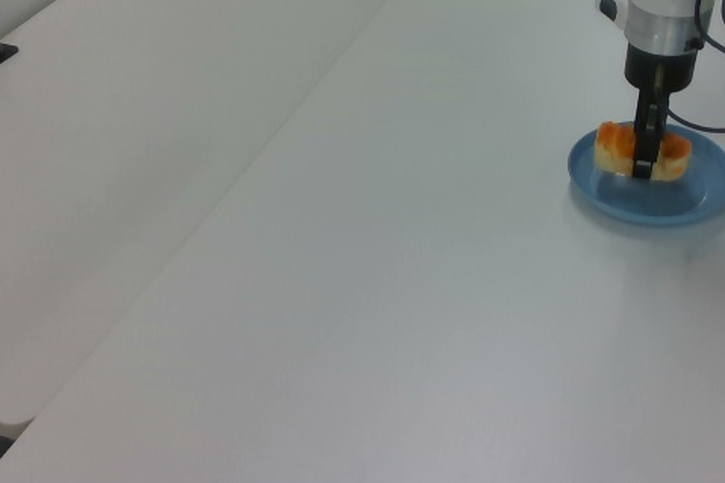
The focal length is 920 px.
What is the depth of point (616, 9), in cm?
100.5
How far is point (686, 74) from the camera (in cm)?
99.9
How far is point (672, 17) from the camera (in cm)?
93.9
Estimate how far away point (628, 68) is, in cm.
101.8
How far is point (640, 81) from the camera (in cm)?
100.8
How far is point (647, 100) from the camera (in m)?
1.02
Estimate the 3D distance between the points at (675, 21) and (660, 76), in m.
0.07
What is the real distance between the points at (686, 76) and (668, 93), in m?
0.03
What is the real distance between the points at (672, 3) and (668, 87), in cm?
10.6
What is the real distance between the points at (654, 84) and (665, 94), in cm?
1.8
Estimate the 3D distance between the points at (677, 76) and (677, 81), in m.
0.007
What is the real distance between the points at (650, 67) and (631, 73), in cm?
2.8
